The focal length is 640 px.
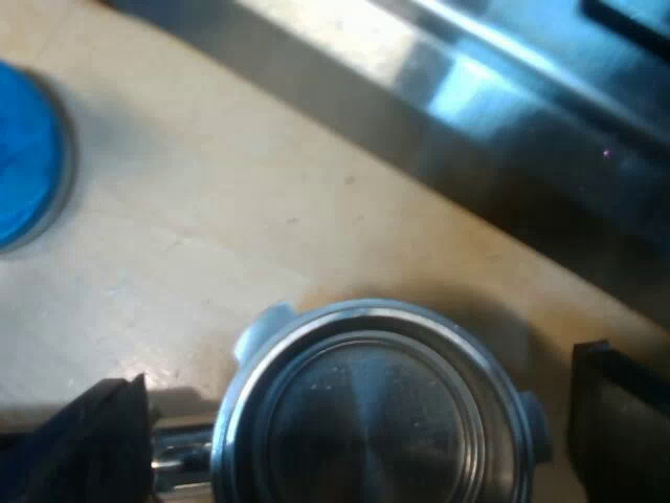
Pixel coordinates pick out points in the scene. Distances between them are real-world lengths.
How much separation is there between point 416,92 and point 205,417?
0.09 meters

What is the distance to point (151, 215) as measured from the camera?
166 mm

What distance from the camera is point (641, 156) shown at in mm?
106

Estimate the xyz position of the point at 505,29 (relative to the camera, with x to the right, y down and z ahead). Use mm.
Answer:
(27, -39, 108)

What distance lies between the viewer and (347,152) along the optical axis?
16.6 centimetres

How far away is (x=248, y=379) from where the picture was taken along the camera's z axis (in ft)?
0.40

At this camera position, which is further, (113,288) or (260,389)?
(113,288)

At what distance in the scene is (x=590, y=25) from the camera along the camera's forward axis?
4.24 inches

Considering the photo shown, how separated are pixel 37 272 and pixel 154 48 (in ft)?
0.22

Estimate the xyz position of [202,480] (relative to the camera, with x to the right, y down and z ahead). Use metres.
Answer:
(-0.032, 0.049, 0.145)

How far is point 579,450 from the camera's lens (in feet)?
0.35

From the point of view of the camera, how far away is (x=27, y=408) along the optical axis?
0.16 meters

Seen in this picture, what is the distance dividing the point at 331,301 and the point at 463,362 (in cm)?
4.5

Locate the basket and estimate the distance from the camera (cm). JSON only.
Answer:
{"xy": [377, 409], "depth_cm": 13.8}

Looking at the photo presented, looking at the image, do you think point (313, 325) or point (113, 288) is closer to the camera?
point (313, 325)

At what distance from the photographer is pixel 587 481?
0.10 m

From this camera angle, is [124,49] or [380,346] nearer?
[380,346]

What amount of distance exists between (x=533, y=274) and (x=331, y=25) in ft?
0.27
